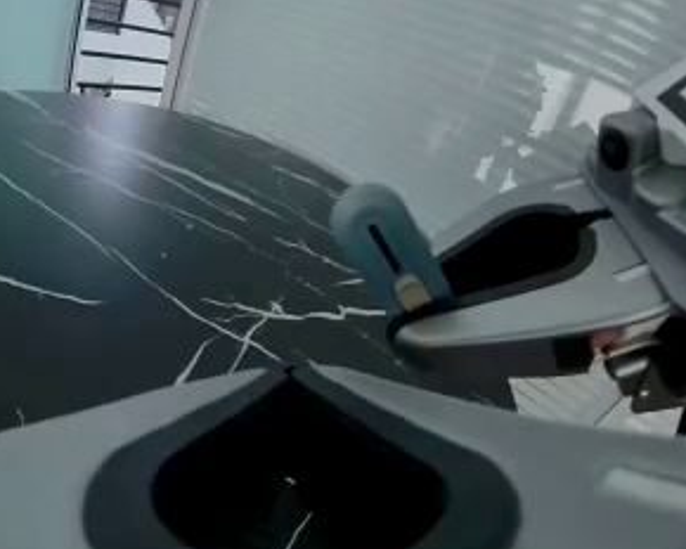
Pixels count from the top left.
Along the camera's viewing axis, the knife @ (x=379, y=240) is 13.5 cm out.
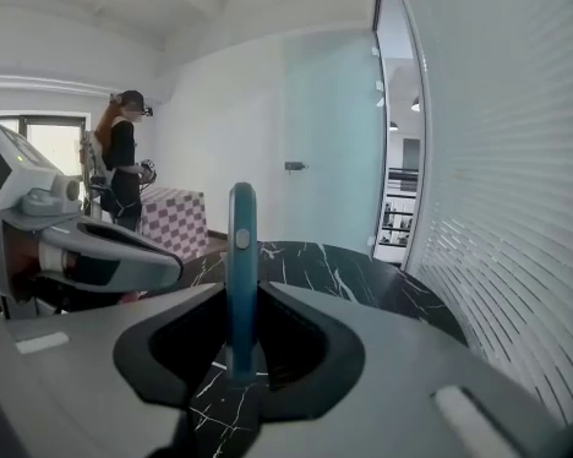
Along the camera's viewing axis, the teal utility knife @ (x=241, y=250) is 10.1 cm out.
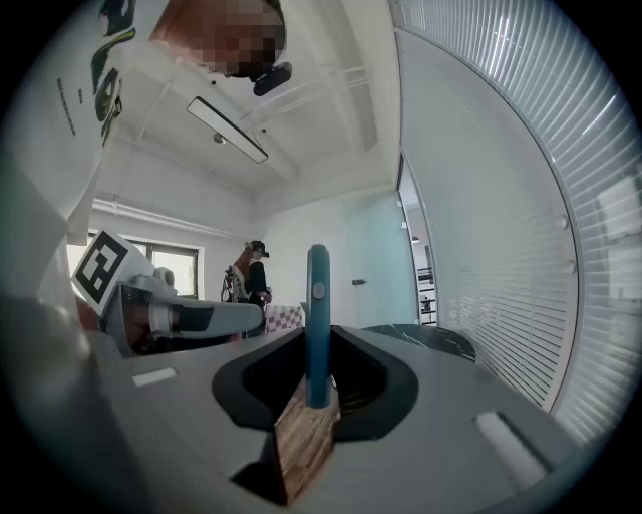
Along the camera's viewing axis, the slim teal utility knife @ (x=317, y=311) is 9.5 cm out.
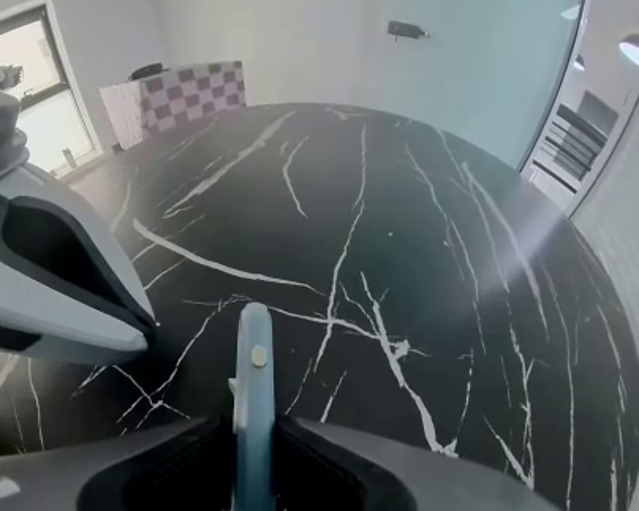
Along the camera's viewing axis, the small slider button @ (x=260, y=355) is 10.1 cm out.
